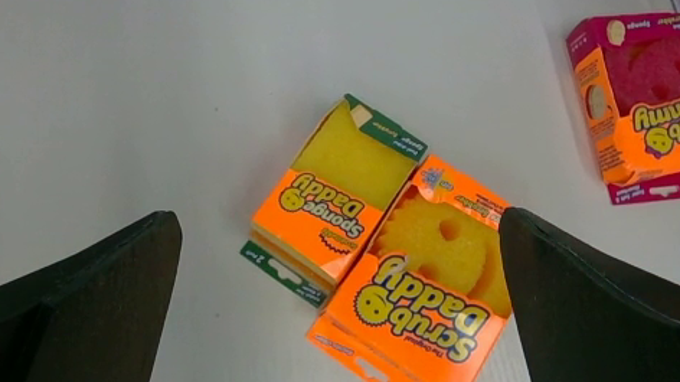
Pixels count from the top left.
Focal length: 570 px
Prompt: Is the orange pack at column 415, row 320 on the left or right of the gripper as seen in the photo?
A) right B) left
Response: A

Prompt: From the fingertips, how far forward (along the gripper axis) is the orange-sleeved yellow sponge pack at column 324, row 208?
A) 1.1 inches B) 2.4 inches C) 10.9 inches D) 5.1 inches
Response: D

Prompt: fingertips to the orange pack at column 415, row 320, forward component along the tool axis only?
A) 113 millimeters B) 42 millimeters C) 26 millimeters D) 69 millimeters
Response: D

